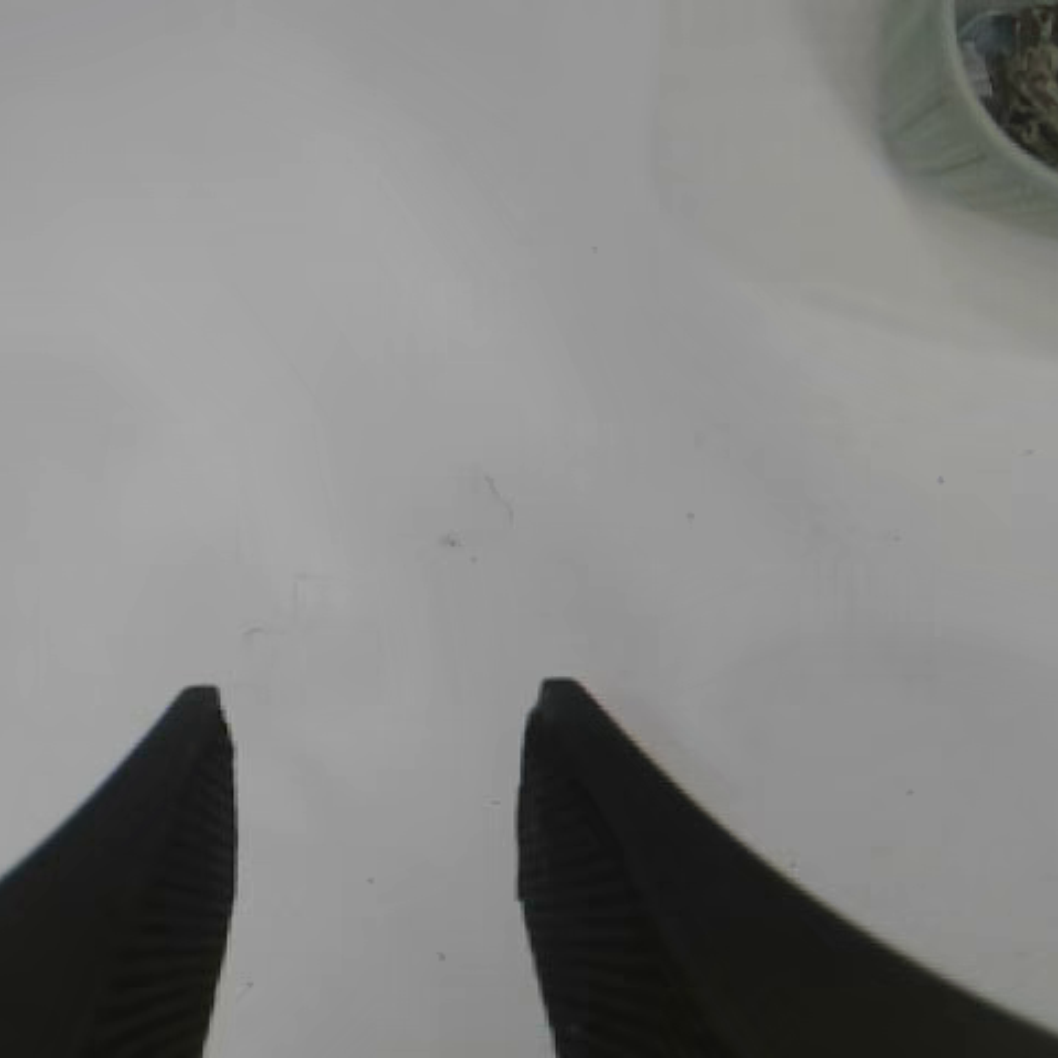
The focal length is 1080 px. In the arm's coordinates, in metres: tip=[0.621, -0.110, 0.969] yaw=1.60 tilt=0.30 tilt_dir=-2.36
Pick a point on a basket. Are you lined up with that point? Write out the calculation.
Basket: at (975, 133)
Spot straight below the gripper: (496, 446)
Gap right in the image ≈ 0.086 m
Gap up in the image ≈ 0.071 m
Image right, in the arm's axes = (cos(yaw), sin(yaw)) = (cos(1.60), sin(1.60)) = (-0.029, 1.000)
Image up, in the arm's axes = (-sin(yaw), cos(yaw)) = (-1.000, -0.029)
Move = gap right × image right + gap up × image up = 0.086 × (-0.029, 1.000) + 0.071 × (-1.000, -0.029) = (-0.073, 0.084) m
Target = tip + move = (0.621, -0.110) + (-0.073, 0.084) = (0.548, -0.026) m
Length of the move = √((-0.073)² + 0.084²) = 0.111 m
Lined up (within 0.02 m)? 0.111 ≥ 0.02, so no
